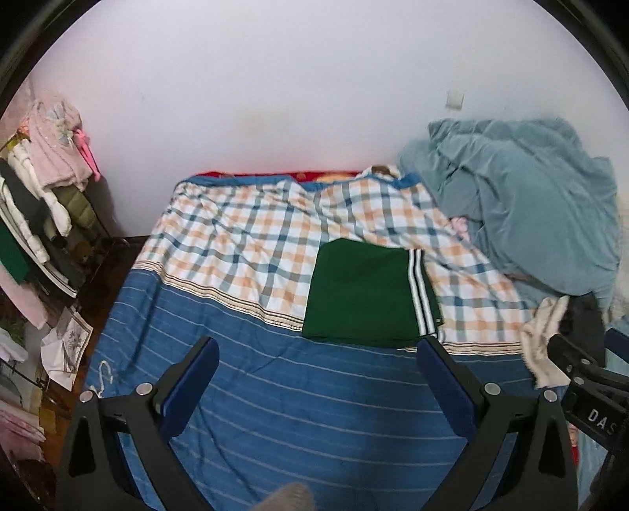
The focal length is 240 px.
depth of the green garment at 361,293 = 24 inches
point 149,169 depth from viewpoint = 42 inches
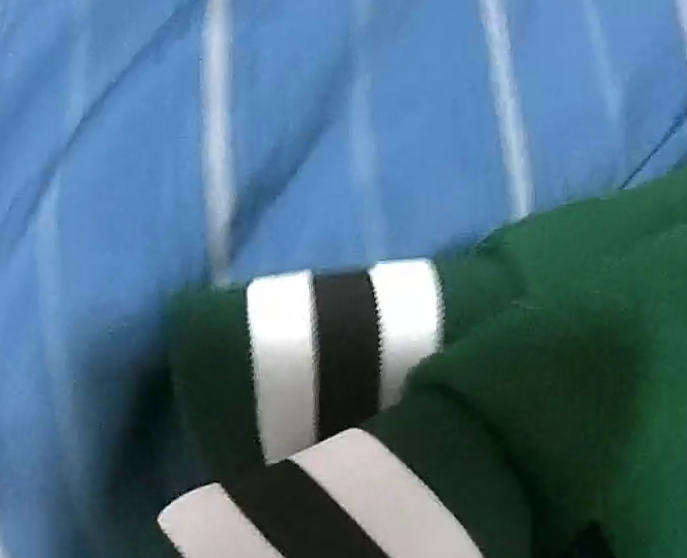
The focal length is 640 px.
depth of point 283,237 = 5 inches
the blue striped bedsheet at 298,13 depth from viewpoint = 6 inches
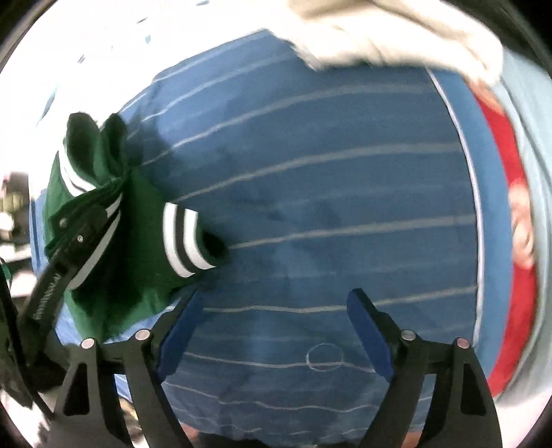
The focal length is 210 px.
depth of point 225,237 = 8 inches
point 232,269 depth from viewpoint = 8 inches
